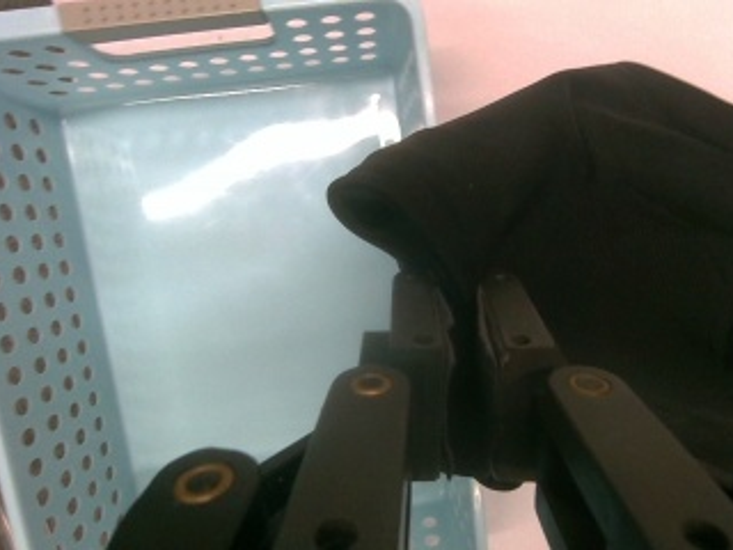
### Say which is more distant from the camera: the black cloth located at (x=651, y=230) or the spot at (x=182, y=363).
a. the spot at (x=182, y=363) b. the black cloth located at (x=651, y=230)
a. the spot at (x=182, y=363)

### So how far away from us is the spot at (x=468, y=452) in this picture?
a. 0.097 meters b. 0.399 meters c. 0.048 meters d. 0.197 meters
a. 0.097 meters

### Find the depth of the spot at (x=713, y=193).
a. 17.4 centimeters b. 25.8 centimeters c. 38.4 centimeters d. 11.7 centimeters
a. 17.4 centimeters

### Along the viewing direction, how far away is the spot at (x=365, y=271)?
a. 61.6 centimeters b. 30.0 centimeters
b. 30.0 centimeters

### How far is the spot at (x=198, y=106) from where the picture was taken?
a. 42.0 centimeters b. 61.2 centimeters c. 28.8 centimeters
c. 28.8 centimeters

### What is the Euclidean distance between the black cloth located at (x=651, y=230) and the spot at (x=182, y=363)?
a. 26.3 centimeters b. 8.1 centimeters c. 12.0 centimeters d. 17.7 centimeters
a. 26.3 centimeters

